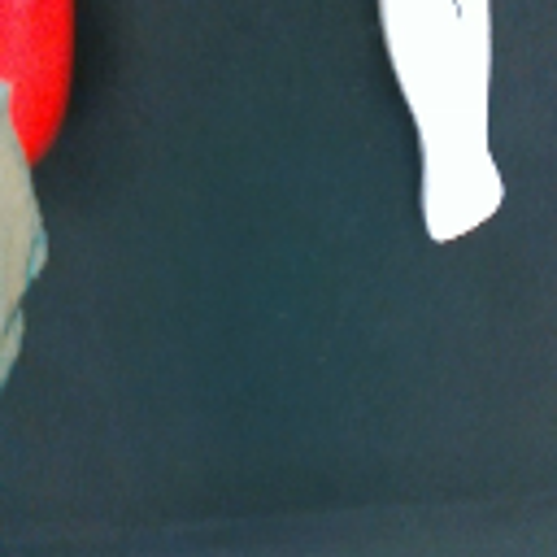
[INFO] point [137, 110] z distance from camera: 191 millimetres.
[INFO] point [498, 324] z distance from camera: 214 millimetres.
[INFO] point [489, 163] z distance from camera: 181 millimetres.
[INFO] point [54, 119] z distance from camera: 166 millimetres.
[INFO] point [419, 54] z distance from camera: 167 millimetres.
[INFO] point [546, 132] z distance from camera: 187 millimetres.
